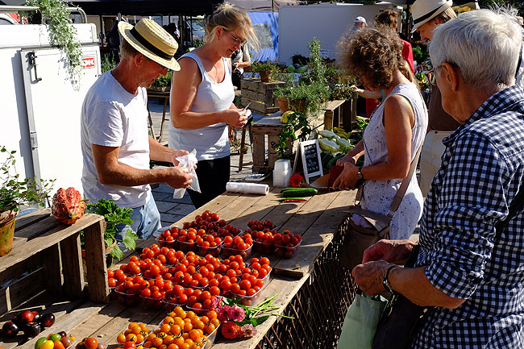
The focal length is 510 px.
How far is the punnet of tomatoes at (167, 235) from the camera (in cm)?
272.3
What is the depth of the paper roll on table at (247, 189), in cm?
382.8
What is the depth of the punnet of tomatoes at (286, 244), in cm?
274.4
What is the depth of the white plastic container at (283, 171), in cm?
404.7
